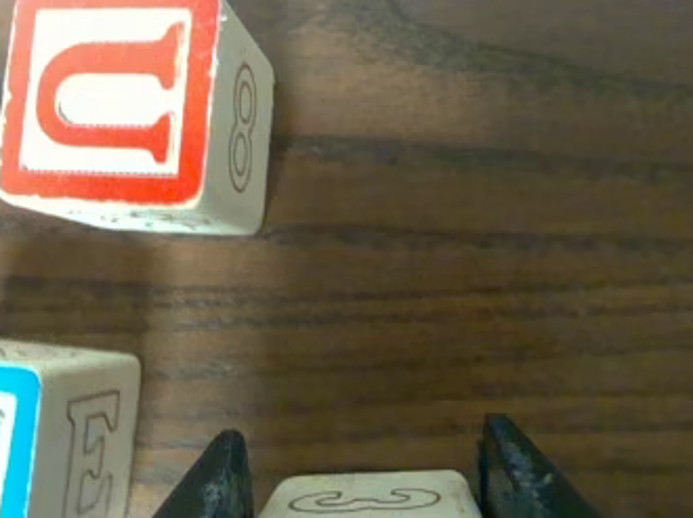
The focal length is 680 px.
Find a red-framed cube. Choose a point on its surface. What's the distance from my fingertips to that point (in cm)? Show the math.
Where the fingertips would meet: at (347, 488), depth ≈ 9.5 cm
Red-framed cube: at (133, 145), depth ≈ 8.8 cm
Ahead = object depth - fingertip depth = 8.8 - 9.5 = -0.7 cm
Right of the fingertips ≈ -2.8 cm
Down from the fingertips ≈ -4.7 cm
Total distance = sqrt(ahead^2 + right^2 + down^2) = sqrt((-0.7)^2 + (-2.8)^2 + (-4.7)^2) = 5.5 cm
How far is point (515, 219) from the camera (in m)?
0.11
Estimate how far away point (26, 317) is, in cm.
11.9
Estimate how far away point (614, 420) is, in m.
0.10
